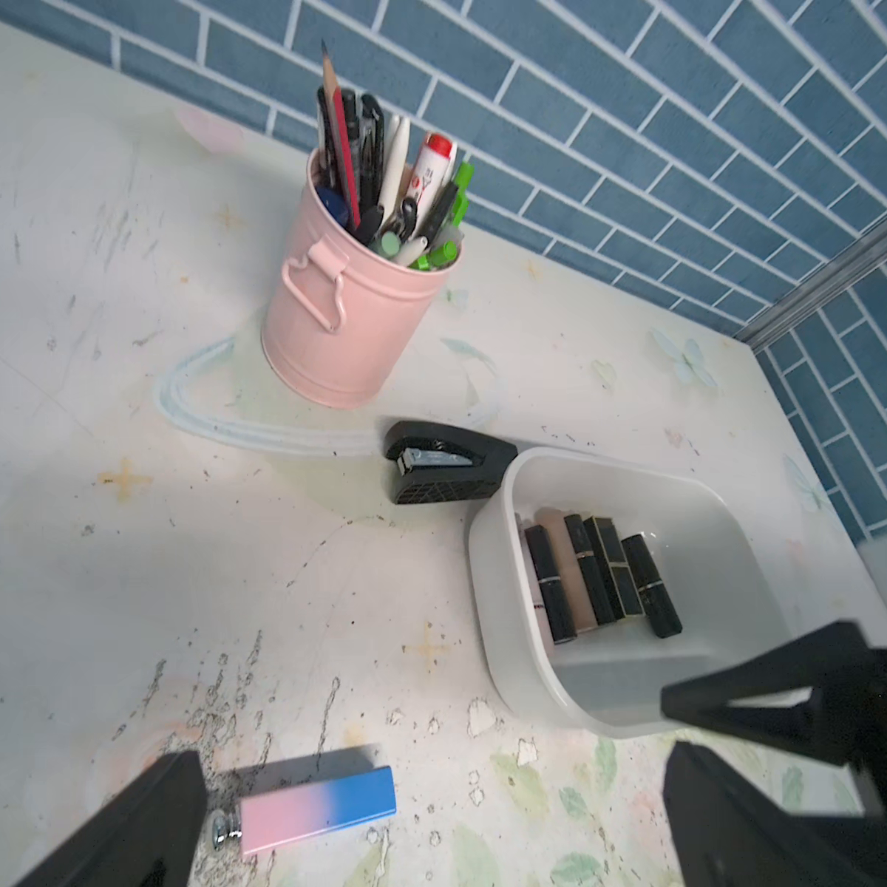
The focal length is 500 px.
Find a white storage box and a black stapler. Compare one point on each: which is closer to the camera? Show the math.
White storage box: pixel (496, 531), depth ≈ 29.1 cm
Black stapler: pixel (437, 465), depth ≈ 33.1 cm
Depths: 29.1 < 33.1
Closer to the camera: white storage box
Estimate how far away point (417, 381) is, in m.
0.389
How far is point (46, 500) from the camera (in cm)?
23.5
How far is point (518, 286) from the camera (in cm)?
52.9
